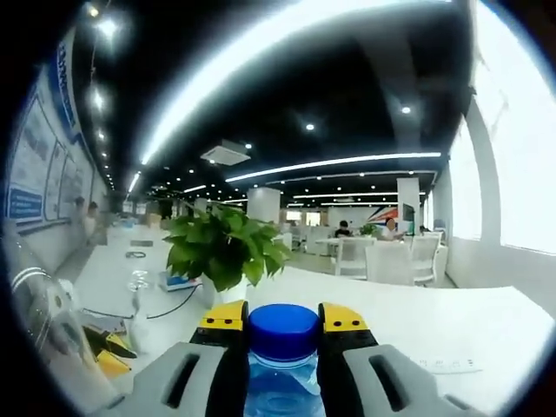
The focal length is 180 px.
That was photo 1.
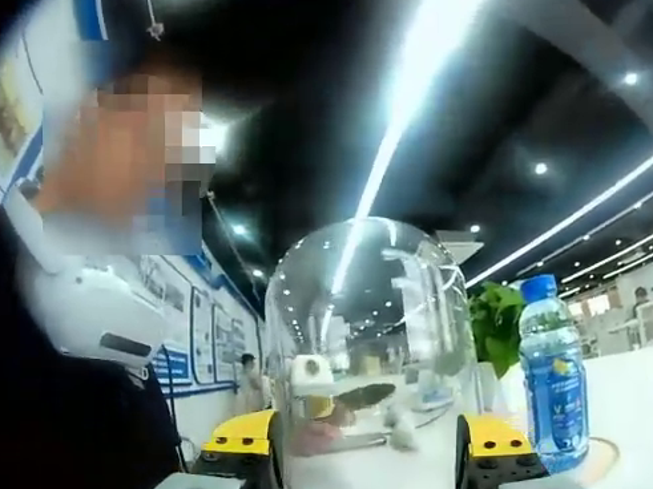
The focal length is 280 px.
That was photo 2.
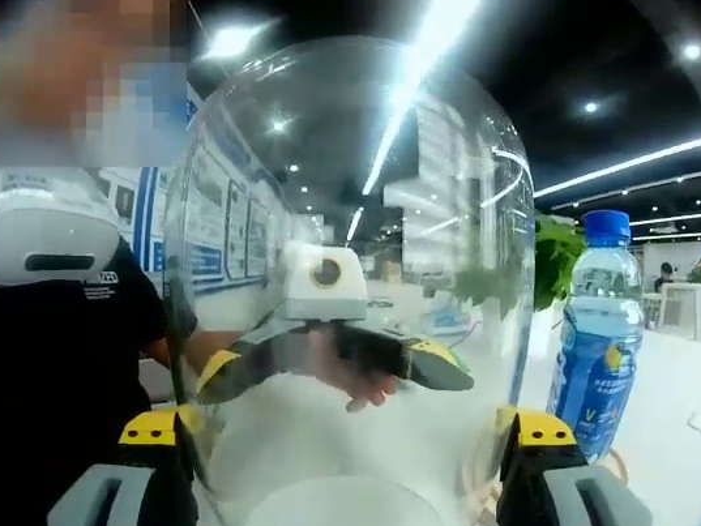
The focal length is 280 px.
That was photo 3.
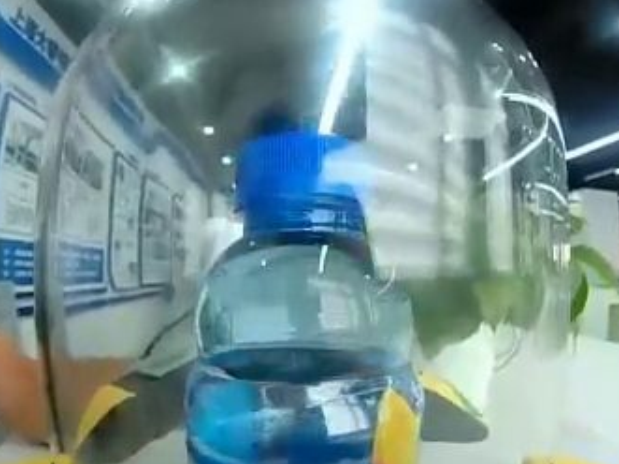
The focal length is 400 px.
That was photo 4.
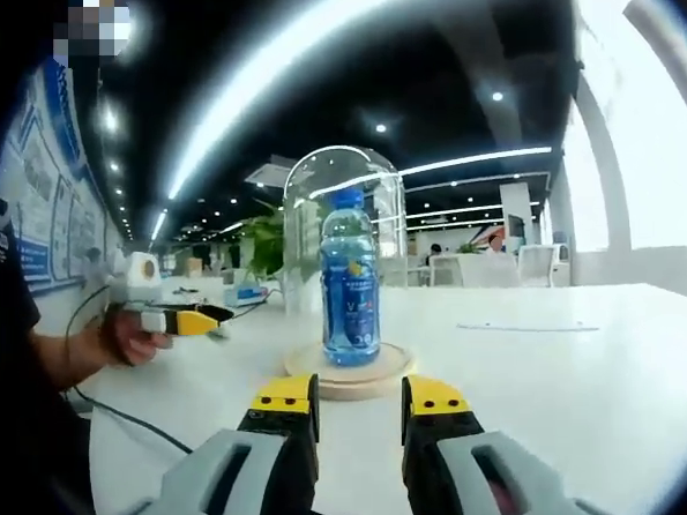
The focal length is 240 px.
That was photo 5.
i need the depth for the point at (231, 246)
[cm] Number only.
502.1

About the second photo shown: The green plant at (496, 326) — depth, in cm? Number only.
50.5

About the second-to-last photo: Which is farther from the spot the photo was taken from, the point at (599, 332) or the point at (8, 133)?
point at (599, 332)

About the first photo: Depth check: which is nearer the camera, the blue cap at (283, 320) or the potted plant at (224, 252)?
blue cap

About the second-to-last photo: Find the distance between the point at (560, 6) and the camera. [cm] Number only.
203.8

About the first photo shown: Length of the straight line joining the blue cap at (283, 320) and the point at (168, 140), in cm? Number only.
433.0

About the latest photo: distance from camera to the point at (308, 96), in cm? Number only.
242.1

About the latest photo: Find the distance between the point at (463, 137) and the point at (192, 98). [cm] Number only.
372.6

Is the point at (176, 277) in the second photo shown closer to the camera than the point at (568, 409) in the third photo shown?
No.

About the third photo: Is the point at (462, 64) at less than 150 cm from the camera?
No.

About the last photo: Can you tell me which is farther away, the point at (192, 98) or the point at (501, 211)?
point at (501, 211)

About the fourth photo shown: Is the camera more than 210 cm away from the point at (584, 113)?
Yes.

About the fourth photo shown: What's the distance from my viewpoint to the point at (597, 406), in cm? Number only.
42.0

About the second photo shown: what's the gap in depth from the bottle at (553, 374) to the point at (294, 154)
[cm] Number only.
259.1

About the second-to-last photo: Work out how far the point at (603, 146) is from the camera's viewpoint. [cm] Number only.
354.9

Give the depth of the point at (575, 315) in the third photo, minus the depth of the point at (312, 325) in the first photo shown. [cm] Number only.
5.7

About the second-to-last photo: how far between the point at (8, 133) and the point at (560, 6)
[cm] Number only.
352.1

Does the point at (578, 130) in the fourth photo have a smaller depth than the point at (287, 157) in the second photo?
No.

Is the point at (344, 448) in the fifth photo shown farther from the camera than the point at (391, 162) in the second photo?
No.

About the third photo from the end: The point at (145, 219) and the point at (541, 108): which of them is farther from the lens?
point at (541, 108)

